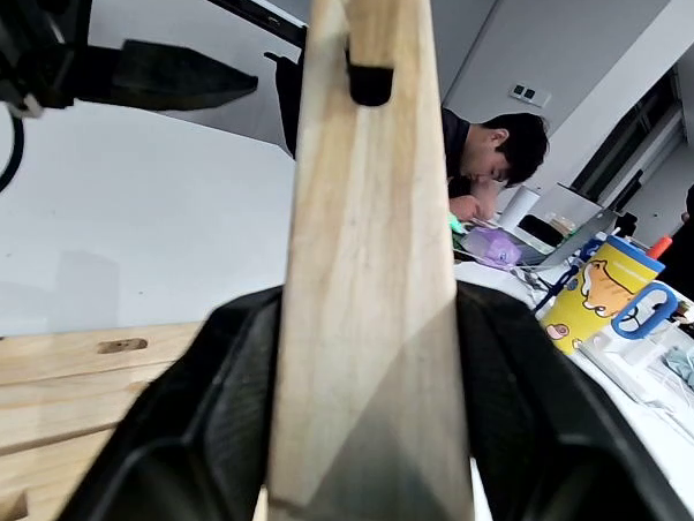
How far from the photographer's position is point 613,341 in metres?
0.606

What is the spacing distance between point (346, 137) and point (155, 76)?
90 mm

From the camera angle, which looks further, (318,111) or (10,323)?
(10,323)

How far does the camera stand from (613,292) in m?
0.512

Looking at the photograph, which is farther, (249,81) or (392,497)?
(249,81)

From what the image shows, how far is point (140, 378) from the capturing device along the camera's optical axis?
0.221 metres

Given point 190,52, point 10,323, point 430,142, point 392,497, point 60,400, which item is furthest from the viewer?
point 10,323

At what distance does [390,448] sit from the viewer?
0.066 metres

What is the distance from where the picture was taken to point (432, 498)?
0.063m

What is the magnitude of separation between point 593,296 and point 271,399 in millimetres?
603

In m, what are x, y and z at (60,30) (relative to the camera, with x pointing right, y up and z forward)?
(-0.103, 0.082, 0.131)

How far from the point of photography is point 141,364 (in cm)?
22.9

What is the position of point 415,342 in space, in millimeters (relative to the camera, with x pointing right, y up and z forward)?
(15, -18, 74)

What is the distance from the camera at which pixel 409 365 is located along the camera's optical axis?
72mm

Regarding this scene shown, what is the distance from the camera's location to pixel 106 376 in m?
0.214

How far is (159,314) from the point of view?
30.0cm

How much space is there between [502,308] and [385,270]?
2.6cm

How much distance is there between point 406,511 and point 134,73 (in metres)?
0.163

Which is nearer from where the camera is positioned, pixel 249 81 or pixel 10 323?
pixel 249 81

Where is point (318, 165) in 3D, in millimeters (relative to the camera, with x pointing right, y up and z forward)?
(-7, 24, 92)

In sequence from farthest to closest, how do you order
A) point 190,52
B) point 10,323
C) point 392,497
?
point 10,323 > point 190,52 > point 392,497

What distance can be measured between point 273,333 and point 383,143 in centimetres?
5.6
